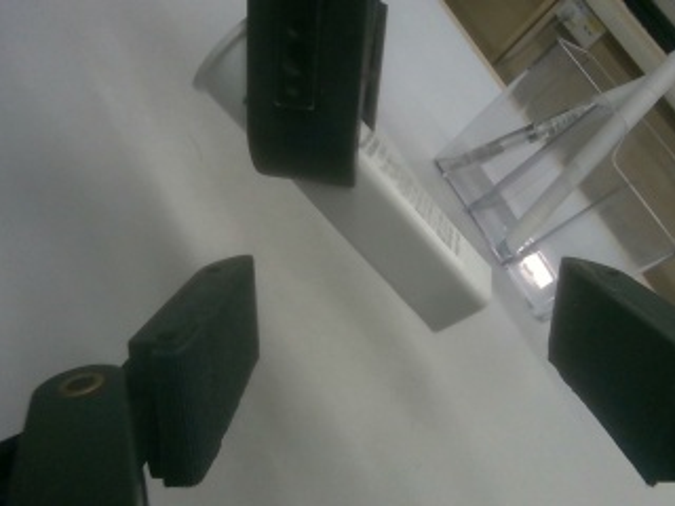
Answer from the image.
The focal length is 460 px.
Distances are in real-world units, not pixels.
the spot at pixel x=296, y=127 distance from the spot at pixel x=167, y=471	66 mm
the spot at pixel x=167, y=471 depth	68 mm
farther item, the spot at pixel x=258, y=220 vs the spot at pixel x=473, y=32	the spot at pixel x=473, y=32
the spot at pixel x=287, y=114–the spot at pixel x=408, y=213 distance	37 mm
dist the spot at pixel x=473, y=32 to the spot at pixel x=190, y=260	1841 mm
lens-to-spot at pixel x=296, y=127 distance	95 mm
